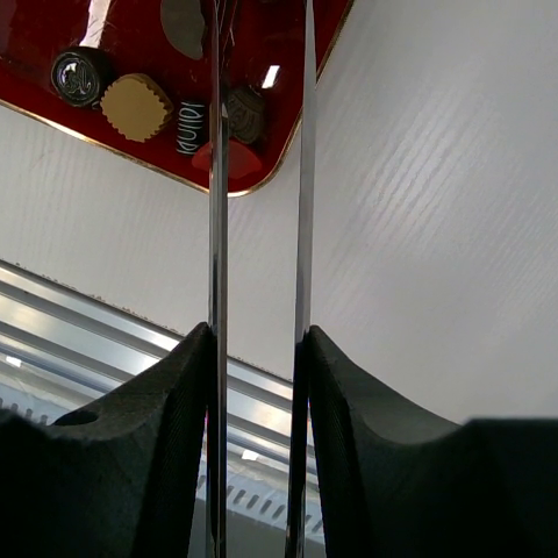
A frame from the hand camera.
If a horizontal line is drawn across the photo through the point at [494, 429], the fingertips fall above it.
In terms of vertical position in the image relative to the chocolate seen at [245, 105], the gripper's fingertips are further down.
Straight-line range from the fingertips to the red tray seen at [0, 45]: 19.0 cm.
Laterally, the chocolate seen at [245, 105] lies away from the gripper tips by 0.7 cm to the left.
